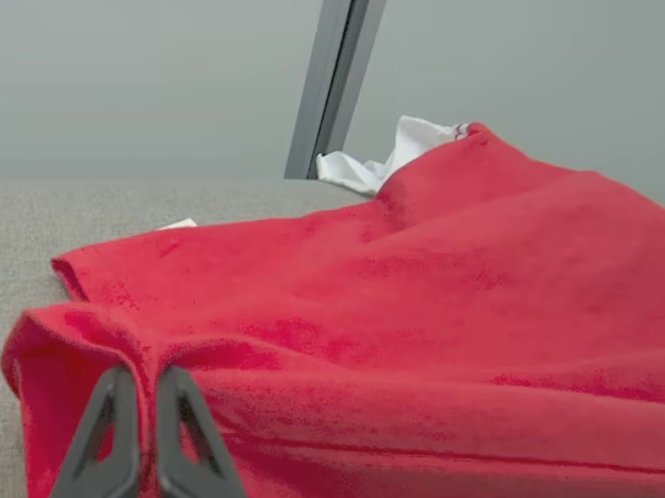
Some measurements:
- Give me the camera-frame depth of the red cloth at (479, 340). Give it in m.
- It's 0.238 m away.
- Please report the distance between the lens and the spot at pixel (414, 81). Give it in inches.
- The depth is 28.7 in.
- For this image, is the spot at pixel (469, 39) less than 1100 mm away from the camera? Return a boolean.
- True
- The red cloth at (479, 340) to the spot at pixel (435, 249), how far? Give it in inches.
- Roughly 1.7 in in a straight line.
